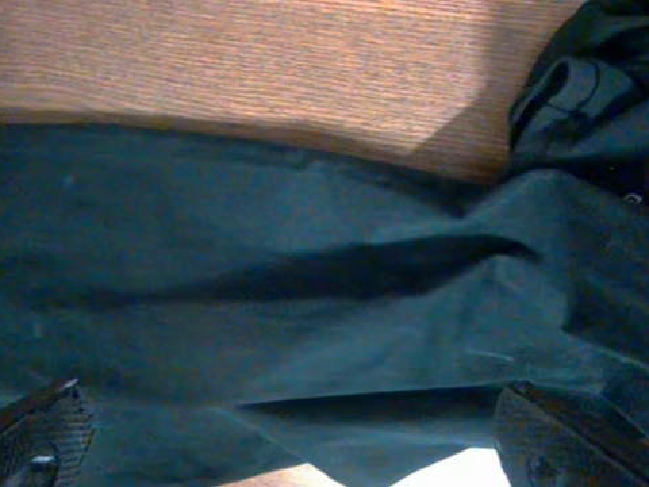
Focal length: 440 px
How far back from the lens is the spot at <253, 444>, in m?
Roughly 0.31 m
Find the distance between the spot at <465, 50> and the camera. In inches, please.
Roughly 10 in
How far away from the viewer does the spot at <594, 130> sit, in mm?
Roughly 218 mm
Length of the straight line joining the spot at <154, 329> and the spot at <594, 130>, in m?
Roughly 0.28 m
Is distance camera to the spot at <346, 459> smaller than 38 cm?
Yes
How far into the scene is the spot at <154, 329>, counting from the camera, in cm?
Roughly 29 cm
